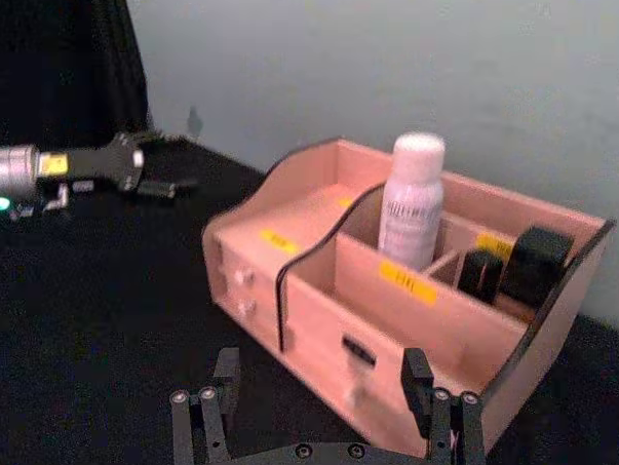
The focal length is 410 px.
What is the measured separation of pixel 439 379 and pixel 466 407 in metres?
0.107

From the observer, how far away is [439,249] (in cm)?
34.4

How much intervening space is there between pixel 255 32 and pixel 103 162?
352mm

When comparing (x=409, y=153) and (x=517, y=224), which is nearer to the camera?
(x=409, y=153)

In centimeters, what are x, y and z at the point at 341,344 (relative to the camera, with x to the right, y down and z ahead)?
(2.3, 8.1, 29.4)

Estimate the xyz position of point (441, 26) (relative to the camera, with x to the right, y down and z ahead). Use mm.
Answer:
(137, -215, 420)

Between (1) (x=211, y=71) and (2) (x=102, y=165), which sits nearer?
(2) (x=102, y=165)

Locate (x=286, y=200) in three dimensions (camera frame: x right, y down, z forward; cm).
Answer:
(-2.5, -3.5, 44.4)

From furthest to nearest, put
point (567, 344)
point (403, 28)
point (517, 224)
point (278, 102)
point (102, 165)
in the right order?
point (278, 102) → point (403, 28) → point (102, 165) → point (567, 344) → point (517, 224)

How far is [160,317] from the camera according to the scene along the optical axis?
410mm

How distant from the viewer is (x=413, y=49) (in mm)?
453

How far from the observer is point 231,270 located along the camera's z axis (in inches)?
15.64

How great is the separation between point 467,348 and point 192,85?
752 mm

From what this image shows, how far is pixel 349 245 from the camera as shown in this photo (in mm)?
337

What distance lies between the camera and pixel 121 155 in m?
0.419

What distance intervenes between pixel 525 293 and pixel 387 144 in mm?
312

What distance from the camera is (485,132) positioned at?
429 mm

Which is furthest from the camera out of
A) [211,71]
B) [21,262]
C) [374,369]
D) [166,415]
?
[211,71]

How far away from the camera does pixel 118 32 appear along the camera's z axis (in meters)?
0.899

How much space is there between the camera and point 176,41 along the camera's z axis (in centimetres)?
80.6

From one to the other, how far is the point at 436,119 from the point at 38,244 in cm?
53.6

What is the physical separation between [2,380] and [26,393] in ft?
0.103
